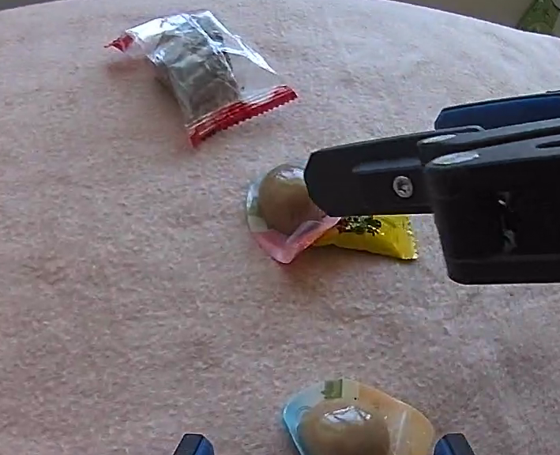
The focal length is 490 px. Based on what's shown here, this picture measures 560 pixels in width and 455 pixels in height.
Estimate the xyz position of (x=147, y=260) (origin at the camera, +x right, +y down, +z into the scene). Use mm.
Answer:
(-46, 10, 165)

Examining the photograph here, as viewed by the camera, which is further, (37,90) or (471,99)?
(471,99)

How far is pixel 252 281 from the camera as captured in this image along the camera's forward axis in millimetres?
170

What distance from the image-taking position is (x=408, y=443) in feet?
0.454

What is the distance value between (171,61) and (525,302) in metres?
0.182

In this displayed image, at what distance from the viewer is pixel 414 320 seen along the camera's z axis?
6.76 inches

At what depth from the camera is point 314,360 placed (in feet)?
0.512

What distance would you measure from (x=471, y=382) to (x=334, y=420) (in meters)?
0.060

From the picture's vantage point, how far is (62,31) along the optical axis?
0.231 metres

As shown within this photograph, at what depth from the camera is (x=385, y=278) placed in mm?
180

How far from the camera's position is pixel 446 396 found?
6.11 inches

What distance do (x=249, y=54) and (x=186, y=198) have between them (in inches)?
3.02

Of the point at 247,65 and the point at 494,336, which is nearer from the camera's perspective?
the point at 494,336

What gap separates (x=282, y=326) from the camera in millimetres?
162

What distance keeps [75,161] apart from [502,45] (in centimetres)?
31.2

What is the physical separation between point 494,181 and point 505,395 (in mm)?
129

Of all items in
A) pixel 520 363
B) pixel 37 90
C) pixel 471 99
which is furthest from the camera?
pixel 471 99

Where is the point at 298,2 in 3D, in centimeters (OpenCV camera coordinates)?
(0.8, -14.3, 28.5)

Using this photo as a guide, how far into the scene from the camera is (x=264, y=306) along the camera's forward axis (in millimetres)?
165

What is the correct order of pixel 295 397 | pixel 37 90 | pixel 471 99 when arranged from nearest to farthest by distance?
pixel 295 397
pixel 37 90
pixel 471 99

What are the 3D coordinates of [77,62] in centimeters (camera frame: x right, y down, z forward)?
(-10.0, -8.5, 21.9)

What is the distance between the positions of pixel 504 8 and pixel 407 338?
87.6 centimetres

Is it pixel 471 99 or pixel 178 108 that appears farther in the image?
pixel 471 99
